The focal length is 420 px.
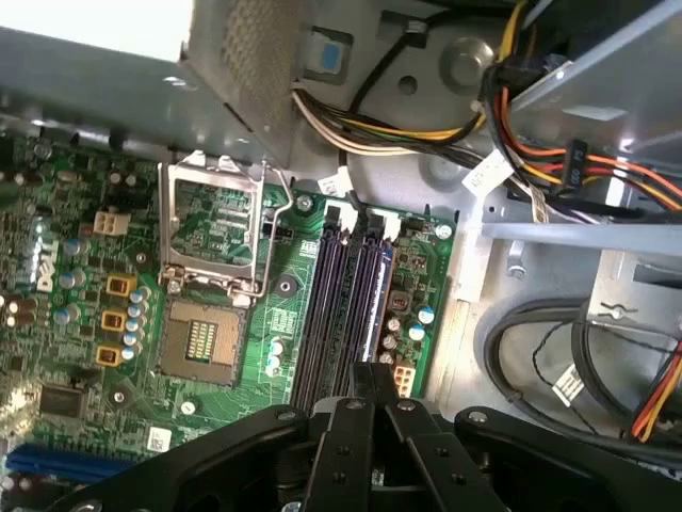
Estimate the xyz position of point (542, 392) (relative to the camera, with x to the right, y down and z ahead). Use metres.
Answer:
(0.115, 0.075, 0.239)

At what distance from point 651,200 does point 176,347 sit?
245 mm

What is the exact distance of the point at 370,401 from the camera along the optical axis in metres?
0.128

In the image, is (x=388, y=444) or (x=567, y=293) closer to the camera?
(x=388, y=444)

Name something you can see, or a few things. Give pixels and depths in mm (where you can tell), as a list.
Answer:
- ram (372, 298)
- open processor socket (213, 229): 213 mm

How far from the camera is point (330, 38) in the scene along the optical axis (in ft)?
0.702

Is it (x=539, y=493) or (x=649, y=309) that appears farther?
(x=649, y=309)

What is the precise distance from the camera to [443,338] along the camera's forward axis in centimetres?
23.2

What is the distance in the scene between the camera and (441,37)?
8.49 inches

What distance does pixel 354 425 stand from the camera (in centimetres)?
10.5

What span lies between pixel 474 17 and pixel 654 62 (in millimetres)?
125

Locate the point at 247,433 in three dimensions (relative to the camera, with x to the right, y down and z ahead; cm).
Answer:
(-2.2, 4.1, 9.9)

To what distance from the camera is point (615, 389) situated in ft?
0.773

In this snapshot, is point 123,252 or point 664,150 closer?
point 664,150

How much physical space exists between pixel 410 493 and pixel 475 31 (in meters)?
0.219

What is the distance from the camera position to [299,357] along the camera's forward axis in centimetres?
21.4

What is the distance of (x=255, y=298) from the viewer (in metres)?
0.212

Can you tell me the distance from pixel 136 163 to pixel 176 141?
37 mm
